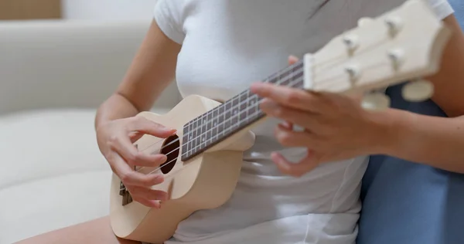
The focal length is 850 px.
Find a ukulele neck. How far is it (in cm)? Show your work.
Position in the image: (234, 113)
Edges: (182, 150), (304, 67)
Size in the image = sqrt((304 - 182)^2 + (150 - 67)^2) = 148 px
Real size ≈ 18.0 cm
Distance from the camera = focal length * real size / size in the image = 850 * 18.0 / 148 = 103.4 cm
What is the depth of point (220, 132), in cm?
105.7
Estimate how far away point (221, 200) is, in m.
1.16
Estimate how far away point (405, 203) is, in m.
1.14
